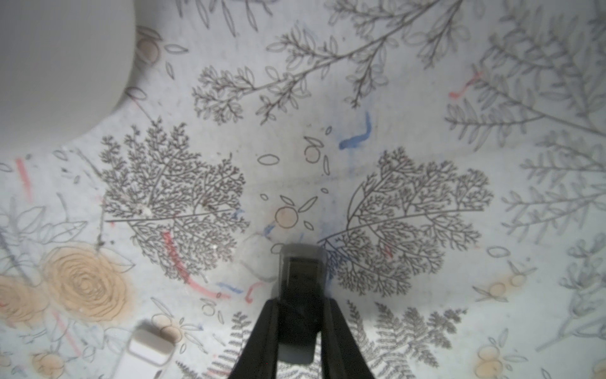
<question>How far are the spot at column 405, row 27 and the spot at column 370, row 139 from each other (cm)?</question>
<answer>3cm</answer>
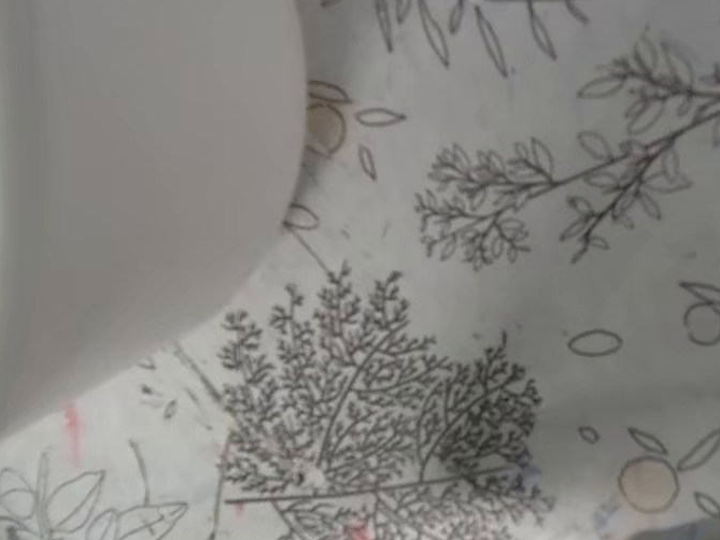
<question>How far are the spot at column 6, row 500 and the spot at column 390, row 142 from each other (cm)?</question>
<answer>10cm</answer>
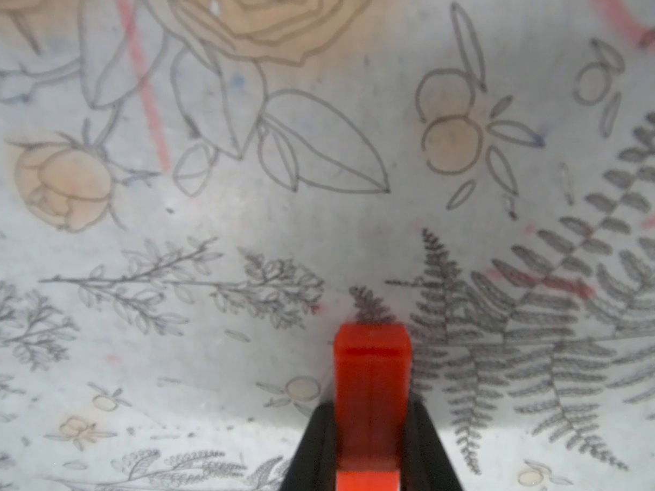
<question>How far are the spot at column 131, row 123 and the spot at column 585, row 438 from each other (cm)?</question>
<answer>13cm</answer>
